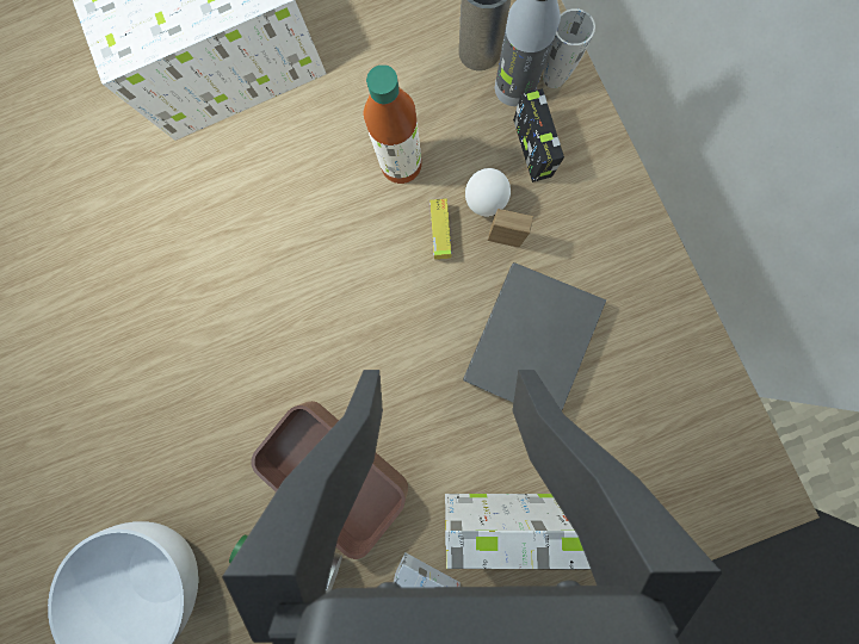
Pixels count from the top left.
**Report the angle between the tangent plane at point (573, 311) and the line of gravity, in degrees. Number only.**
90

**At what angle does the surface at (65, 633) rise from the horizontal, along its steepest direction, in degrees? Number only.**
86

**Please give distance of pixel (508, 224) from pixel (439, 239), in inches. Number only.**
3.5

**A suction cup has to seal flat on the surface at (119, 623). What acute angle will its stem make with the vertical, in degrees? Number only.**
49

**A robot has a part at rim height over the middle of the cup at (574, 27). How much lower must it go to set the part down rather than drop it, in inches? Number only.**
2.7

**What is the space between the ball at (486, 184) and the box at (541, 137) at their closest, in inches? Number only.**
1.6

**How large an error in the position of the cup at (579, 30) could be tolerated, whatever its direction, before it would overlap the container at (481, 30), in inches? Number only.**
2.3

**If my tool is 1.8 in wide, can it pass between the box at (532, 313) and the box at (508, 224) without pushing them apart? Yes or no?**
no

